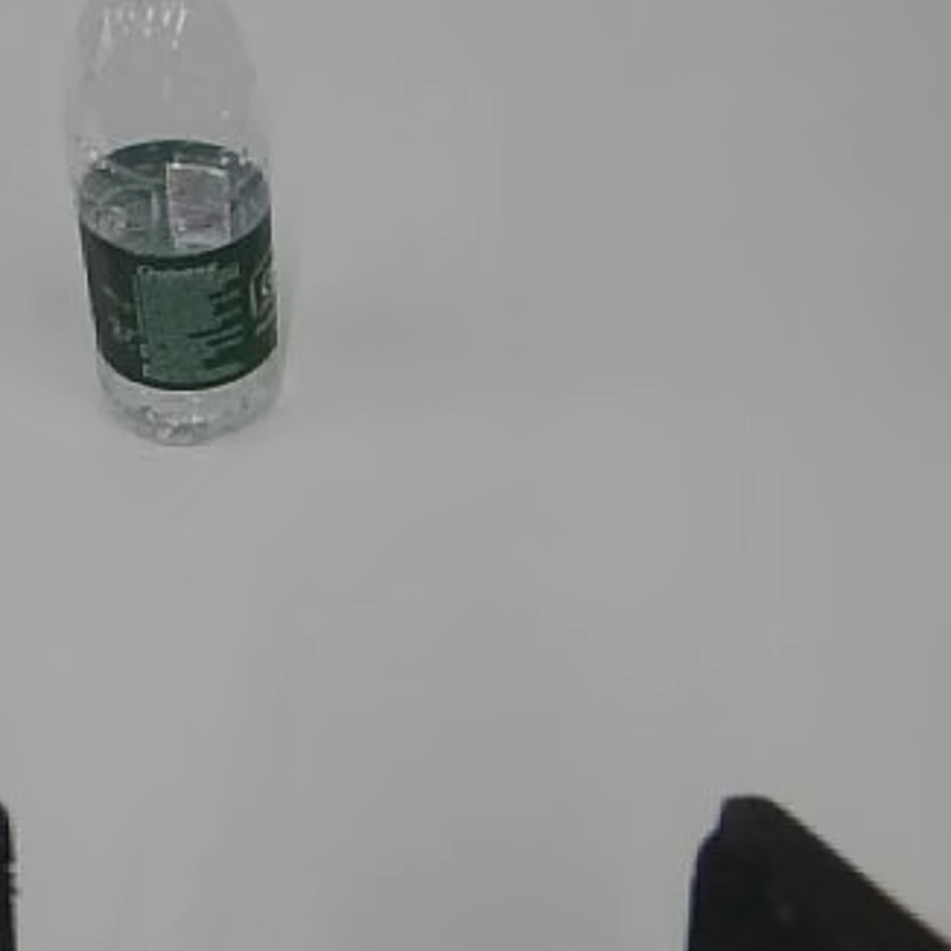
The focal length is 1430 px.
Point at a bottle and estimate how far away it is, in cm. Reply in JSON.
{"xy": [164, 135], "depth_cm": 40.0}
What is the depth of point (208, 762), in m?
0.39
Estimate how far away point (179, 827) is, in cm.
37.4
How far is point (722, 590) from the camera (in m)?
0.43
